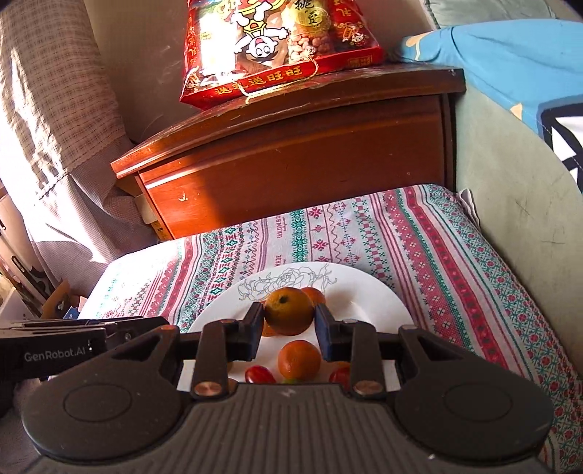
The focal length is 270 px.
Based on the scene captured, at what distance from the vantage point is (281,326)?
0.140 meters

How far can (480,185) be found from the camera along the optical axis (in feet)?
0.841

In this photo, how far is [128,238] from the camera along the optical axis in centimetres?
57.0

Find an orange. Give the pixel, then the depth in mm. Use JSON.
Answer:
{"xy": [289, 310], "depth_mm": 139}

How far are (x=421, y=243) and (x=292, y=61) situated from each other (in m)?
0.382

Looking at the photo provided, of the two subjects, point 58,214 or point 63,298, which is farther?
point 63,298

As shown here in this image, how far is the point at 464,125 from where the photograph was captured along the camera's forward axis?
25.7cm

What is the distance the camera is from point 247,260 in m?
0.330

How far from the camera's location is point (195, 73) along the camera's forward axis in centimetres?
44.0

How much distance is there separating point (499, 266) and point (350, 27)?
1.388 ft

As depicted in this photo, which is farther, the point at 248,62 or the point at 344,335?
the point at 248,62

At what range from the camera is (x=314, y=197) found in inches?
14.17

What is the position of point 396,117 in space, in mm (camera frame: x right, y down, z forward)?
(129, -152, 278)

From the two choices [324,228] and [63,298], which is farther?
[63,298]

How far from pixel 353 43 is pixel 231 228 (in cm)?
37.5

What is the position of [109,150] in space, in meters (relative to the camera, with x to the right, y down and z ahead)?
(-0.428, -0.228, 0.521)

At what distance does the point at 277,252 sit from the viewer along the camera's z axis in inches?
12.85

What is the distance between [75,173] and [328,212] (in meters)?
0.536
